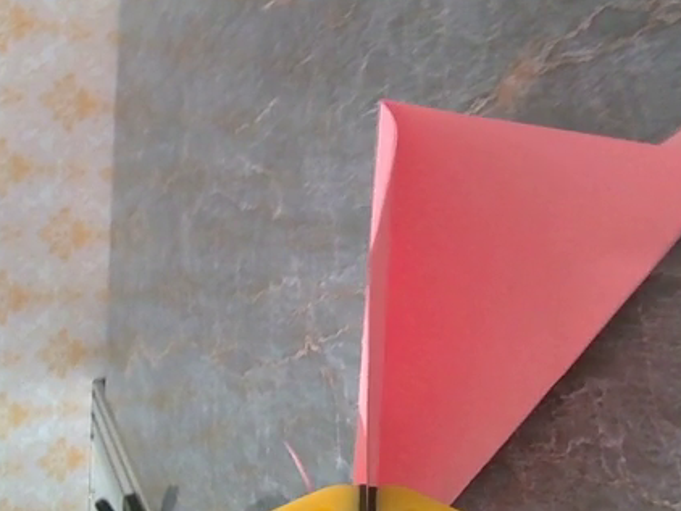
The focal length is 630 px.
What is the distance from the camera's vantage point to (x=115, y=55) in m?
0.688

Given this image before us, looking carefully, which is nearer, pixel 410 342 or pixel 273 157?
pixel 410 342

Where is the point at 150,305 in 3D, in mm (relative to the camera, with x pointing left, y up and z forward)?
(156, -41, 527)

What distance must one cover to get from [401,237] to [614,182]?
0.152 feet

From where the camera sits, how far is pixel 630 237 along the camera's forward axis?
0.132 meters

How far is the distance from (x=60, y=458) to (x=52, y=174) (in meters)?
0.342

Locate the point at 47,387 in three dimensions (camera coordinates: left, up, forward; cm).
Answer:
(33.8, -15.3, 73.7)

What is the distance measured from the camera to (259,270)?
32.9 centimetres

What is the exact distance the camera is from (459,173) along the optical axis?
134 mm

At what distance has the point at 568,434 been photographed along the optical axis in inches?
6.16

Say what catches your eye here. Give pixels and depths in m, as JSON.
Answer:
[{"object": "paper plane", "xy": [512, 268], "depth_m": 0.137}]

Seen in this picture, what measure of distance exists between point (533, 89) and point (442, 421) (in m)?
0.091

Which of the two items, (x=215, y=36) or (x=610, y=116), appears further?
(x=215, y=36)

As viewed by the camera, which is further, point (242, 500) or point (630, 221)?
point (242, 500)

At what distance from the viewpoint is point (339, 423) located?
0.844 feet

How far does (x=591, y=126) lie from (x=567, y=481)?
90 mm

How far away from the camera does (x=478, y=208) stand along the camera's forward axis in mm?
135

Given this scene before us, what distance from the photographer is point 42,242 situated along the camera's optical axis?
0.695 metres
